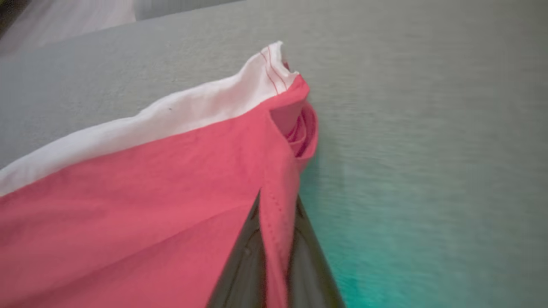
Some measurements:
> The surface at 427,172 and the surface at 485,28: which of them is farther from the lens?
[1] the surface at 485,28 [2] the surface at 427,172
1
> Estimate the camera's range to the surface at 475,205.
[1] 0.148 m [2] 0.360 m [3] 0.095 m [4] 0.231 m
3
> Between the surface at 498,227 and the surface at 478,105, what's the distance?
[1] 0.508 m [2] 0.129 m [3] 0.256 m [4] 0.065 m
4
> depth of the surface at 425,157
[1] 0.105 m [2] 0.207 m
1
> Tell me the distance from the camera to the surface at 498,227.
[1] 0.053 m [2] 0.094 m
2
> Camera distance of the surface at 478,105?
[1] 0.111 m [2] 0.201 m [3] 0.061 m [4] 0.363 m
1
